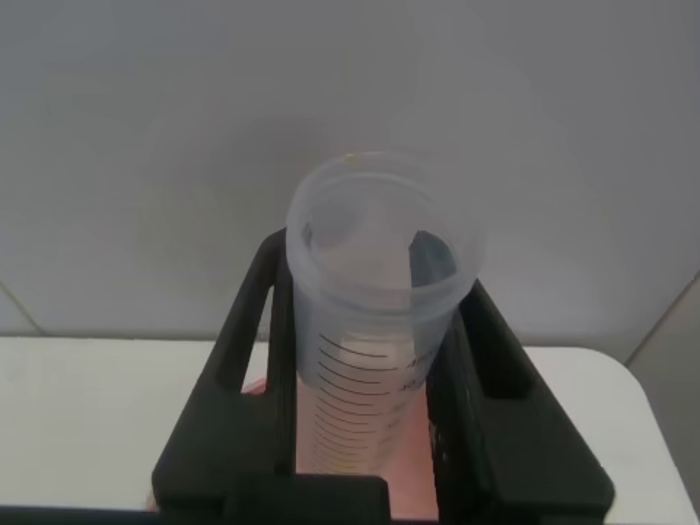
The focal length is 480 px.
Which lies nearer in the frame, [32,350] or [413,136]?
[413,136]

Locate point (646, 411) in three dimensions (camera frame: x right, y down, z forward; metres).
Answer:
(0.168, 0.085, 0.277)

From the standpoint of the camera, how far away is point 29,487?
0.798 feet

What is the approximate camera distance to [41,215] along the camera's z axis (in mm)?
230

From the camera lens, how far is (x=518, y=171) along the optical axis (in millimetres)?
212

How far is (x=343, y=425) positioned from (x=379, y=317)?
40 millimetres

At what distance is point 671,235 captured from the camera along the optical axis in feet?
0.79

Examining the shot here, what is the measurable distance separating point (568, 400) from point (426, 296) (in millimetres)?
234

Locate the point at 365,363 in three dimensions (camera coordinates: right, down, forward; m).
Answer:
(0.003, 0.021, 0.098)

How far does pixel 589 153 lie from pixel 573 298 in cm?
10.2

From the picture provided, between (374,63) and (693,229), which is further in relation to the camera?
(693,229)

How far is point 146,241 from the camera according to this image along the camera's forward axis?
244 millimetres

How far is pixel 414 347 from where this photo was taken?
9.6 cm

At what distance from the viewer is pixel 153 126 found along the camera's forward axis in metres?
0.19

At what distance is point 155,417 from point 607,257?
26.5 centimetres

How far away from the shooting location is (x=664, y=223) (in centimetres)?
23.5

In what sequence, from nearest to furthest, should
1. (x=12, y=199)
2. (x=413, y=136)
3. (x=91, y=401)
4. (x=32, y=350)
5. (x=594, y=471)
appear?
(x=594, y=471) → (x=413, y=136) → (x=12, y=199) → (x=91, y=401) → (x=32, y=350)

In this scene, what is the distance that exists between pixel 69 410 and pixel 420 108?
0.862 feet

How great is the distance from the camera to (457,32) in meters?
0.17

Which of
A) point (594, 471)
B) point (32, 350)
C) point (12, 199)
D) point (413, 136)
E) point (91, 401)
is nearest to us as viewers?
point (594, 471)

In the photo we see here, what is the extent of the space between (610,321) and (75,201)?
307 millimetres

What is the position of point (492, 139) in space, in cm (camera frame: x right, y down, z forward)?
(5.8, -5.1, 19.9)

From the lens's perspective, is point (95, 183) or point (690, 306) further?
point (690, 306)
